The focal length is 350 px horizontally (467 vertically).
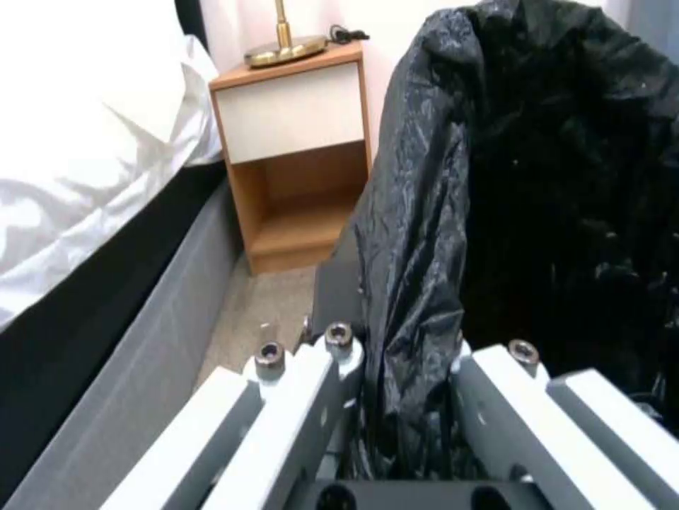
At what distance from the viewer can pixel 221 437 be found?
7.4 centimetres

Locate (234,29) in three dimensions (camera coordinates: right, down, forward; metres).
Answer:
(-0.339, -0.549, 1.126)

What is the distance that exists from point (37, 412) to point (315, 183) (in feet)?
3.116

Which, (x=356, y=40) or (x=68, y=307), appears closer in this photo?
(x=68, y=307)

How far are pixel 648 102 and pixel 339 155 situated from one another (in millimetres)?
1125

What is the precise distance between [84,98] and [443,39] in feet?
1.931

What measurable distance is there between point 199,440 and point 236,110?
0.911 meters

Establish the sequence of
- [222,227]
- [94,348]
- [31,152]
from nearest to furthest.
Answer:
[31,152]
[94,348]
[222,227]

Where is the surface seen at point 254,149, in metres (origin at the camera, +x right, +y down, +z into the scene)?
(-0.223, -0.209, 0.931)

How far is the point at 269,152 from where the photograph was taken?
3.057 feet

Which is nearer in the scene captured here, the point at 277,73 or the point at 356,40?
the point at 277,73

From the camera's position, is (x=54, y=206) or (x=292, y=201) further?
(x=292, y=201)

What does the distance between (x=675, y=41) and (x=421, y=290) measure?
123.2 centimetres

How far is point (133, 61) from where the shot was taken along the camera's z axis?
1.894 feet

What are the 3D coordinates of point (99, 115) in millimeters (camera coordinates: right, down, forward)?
(-372, -161, 534)

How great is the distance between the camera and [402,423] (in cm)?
8.8

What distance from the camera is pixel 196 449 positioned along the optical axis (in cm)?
6.8

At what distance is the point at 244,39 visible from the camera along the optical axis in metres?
1.136

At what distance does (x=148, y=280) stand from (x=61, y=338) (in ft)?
0.707

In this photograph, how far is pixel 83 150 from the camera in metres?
0.496

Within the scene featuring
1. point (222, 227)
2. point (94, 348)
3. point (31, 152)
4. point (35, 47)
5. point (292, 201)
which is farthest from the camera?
point (292, 201)

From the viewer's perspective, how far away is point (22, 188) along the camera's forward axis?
404 millimetres

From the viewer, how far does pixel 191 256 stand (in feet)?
2.744
